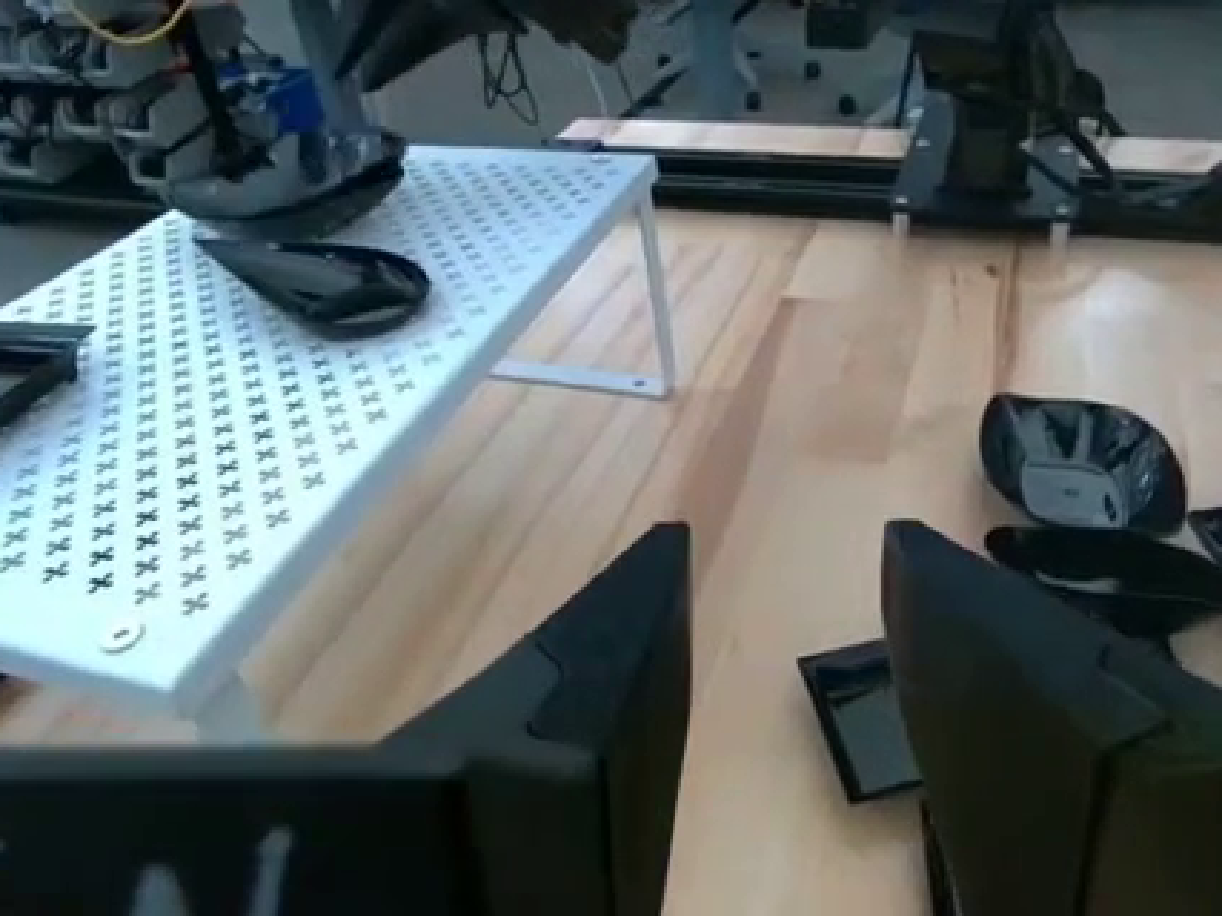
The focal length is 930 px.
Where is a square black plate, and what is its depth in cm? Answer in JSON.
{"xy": [851, 671], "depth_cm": 34.9}
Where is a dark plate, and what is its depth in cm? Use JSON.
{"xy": [1149, 588], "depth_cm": 35.0}
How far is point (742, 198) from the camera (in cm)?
70.6
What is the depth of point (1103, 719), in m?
0.06
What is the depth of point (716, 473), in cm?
46.6
